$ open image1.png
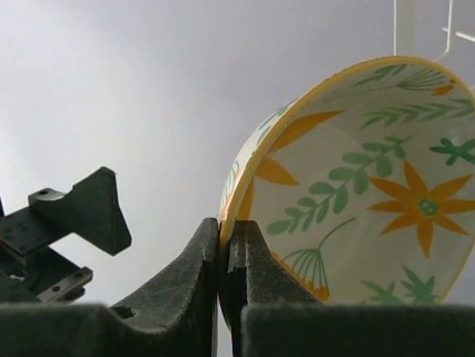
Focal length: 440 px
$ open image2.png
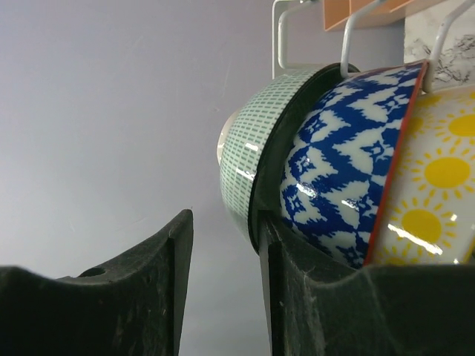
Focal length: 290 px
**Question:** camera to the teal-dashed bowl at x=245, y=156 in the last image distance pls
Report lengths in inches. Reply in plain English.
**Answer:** The teal-dashed bowl at x=245, y=156 in the last image appears at a camera distance of 5.1 in.

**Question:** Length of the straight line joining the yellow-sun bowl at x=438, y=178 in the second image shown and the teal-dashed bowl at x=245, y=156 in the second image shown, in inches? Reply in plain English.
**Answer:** A string stretched from the yellow-sun bowl at x=438, y=178 in the second image shown to the teal-dashed bowl at x=245, y=156 in the second image shown would measure 2.9 in.

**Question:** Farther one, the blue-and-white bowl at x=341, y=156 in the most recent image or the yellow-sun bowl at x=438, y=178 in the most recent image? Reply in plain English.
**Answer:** Checking the blue-and-white bowl at x=341, y=156 in the most recent image against the yellow-sun bowl at x=438, y=178 in the most recent image, the farther from the camera turns out to be the blue-and-white bowl.

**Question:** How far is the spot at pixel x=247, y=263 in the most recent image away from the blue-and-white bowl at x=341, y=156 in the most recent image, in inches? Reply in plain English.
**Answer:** As the crow flies, the spot at pixel x=247, y=263 in the most recent image to the blue-and-white bowl at x=341, y=156 in the most recent image is 16.5 in.

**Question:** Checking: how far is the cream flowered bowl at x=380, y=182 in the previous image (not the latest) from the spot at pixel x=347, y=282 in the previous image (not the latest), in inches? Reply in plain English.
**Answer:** The distance separating the cream flowered bowl at x=380, y=182 in the previous image (not the latest) and the spot at pixel x=347, y=282 in the previous image (not the latest) is roughly 1.9 in.

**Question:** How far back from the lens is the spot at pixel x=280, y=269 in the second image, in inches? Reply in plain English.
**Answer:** In camera coordinates, the spot at pixel x=280, y=269 in the second image has a depth of 3.1 in.

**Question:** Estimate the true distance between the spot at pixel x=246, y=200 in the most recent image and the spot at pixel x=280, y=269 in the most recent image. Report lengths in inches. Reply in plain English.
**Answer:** The actual distance between the spot at pixel x=246, y=200 in the most recent image and the spot at pixel x=280, y=269 in the most recent image is close to 2.2 in.

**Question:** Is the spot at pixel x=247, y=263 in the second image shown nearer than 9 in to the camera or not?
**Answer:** no

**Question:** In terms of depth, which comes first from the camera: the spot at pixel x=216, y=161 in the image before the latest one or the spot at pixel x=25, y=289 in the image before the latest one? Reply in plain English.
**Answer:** Comparing how far the spot at pixel x=216, y=161 in the image before the latest one and the spot at pixel x=25, y=289 in the image before the latest one are from the camera, the nearer is the spot at pixel x=25, y=289 in the image before the latest one.

